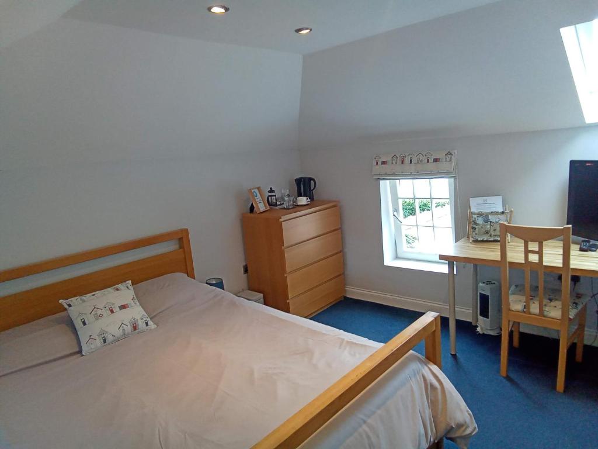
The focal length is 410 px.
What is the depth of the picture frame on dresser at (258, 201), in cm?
368.0
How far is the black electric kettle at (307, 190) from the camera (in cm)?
404.3
